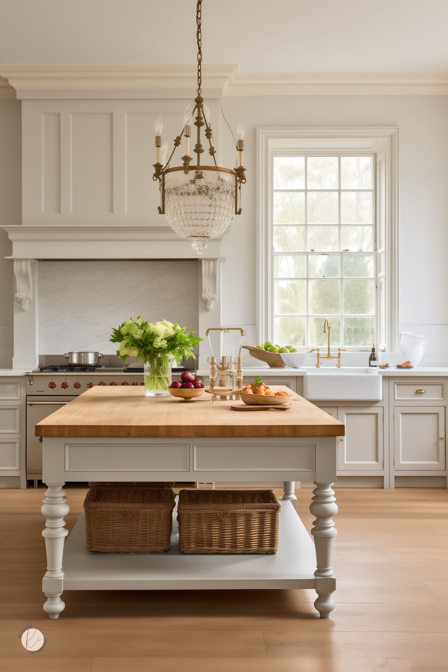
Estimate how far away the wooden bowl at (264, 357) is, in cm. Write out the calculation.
Opposite edges: (242, 347), (282, 359)
True size ≈ 34.4 cm
Size in pixels = sqrt((282 - 242)^2 + (359 - 347)^2) = 42 px
Focal length ≈ 560 px
Distance from the camera = focal length * true size / size in pixels = 560 * 34.4 / 42 = 458.7 cm
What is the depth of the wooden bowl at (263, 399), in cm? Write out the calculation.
Opposite edges: (240, 399), (291, 400)
True size ≈ 24.8 cm
Size in pixels = sqrt((291 - 240)^2 + (400 - 399)^2) = 51 px
Distance from the camera = focal length * true size / size in pixels = 560 * 24.8 / 51 = 272.3 cm
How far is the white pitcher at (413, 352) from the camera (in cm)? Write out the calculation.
Opposite edges: (413, 333), (413, 366)
True size ≈ 28.3 cm
Size in pixels = 366 - 333 = 33 px
Distance from the camera = focal length * true size / size in pixels = 560 * 28.3 / 33 = 480.2 cm
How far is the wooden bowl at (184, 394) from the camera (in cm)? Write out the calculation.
Opposite edges: (169, 391), (204, 392)
True size ≈ 19.6 cm
Size in pixels = sqrt((204 - 169)^2 + (392 - 391)^2) = 35 px
Distance from the camera = focal length * true size / size in pixels = 560 * 19.6 / 35 = 313.6 cm
